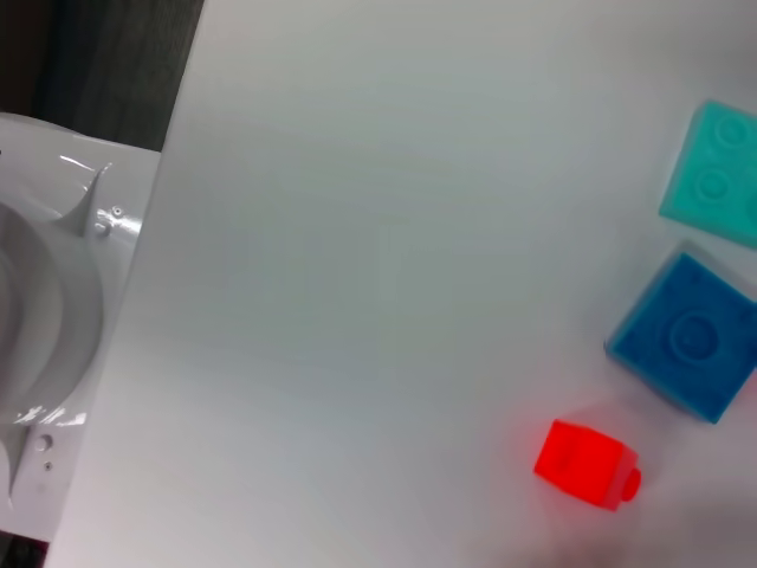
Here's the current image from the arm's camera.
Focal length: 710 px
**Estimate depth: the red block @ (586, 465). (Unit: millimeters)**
162 mm

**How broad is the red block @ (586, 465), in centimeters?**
1.6 cm

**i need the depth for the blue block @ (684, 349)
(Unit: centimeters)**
18.5 cm

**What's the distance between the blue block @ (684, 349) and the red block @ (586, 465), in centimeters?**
4.6 cm

